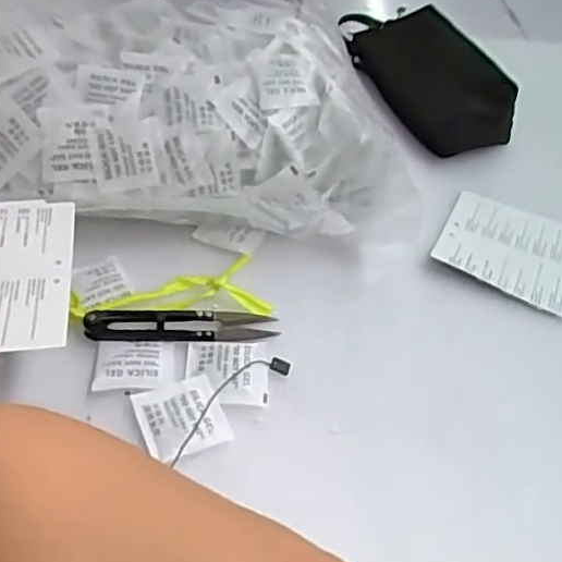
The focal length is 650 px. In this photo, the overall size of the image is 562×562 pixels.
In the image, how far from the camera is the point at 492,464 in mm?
330

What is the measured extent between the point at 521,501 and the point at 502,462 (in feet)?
0.070

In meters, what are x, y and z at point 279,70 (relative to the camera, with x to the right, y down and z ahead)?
(-0.001, -0.139, 0.427)

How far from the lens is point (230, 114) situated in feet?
1.318

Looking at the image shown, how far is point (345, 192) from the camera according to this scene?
0.423 metres

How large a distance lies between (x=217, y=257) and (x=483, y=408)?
0.599 feet

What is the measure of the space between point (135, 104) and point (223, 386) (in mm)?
183

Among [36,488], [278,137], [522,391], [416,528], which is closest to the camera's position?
[36,488]

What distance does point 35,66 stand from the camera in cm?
39.4

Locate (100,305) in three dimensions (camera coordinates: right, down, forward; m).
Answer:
(-0.102, 0.014, 0.370)

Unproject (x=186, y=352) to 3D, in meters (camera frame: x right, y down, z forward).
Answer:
(-0.052, 0.039, 0.358)

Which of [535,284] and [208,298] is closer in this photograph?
[208,298]

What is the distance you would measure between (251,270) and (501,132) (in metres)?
0.283

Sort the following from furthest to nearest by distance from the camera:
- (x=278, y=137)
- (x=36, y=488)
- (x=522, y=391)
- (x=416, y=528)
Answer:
(x=278, y=137), (x=522, y=391), (x=416, y=528), (x=36, y=488)

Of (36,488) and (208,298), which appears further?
(208,298)

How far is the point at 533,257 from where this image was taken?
0.448 meters

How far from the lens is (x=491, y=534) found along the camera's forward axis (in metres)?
0.305

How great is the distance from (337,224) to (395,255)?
1.72 inches

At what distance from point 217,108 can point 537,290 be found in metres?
0.236

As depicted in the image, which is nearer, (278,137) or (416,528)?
(416,528)

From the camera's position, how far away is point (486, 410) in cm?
35.3

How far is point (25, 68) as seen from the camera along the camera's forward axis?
15.51 inches

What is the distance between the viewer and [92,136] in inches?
15.15
